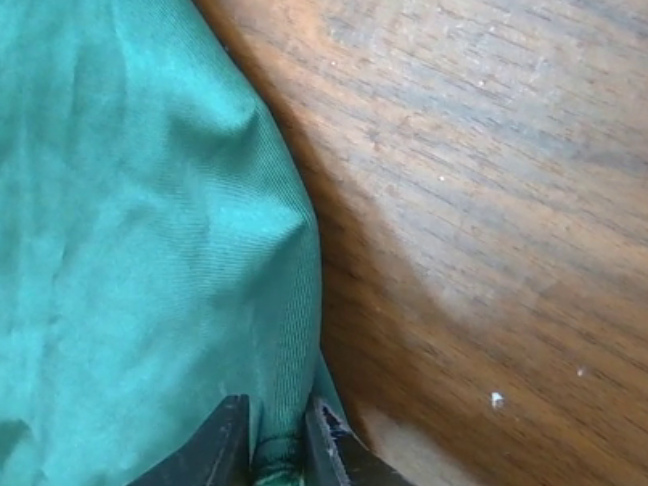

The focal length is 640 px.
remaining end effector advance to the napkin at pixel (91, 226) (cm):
8.3
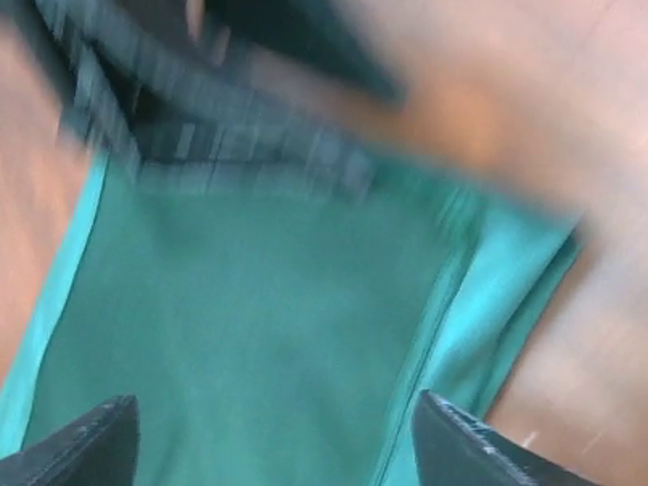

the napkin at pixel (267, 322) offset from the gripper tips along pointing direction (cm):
9.3
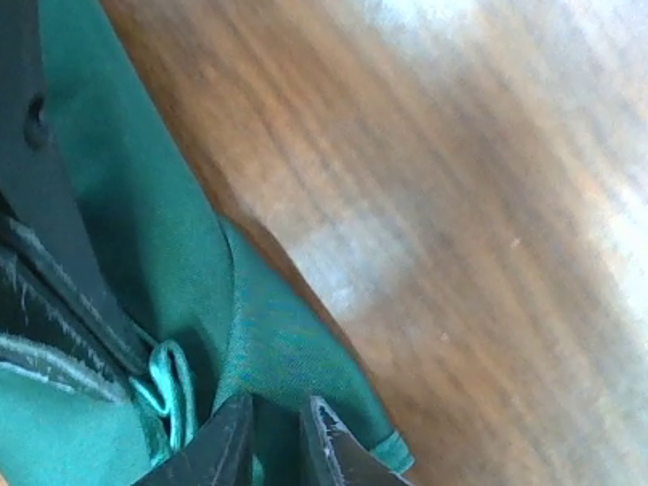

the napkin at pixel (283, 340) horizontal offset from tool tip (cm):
right by 0.2
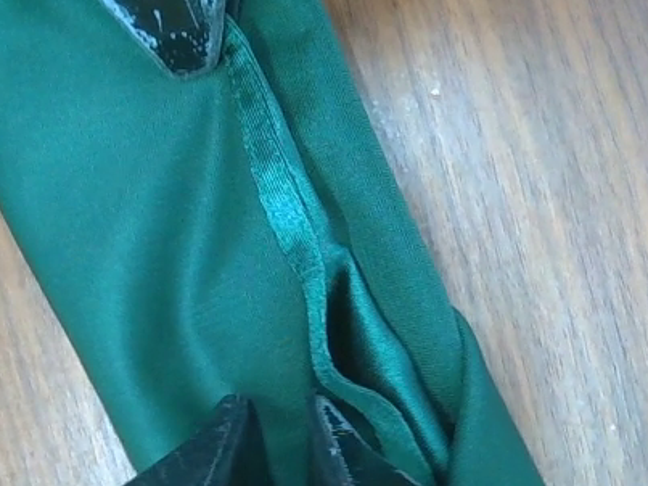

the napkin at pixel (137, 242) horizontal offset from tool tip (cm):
left by 3.1
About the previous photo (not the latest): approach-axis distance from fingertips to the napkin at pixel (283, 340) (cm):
1.2
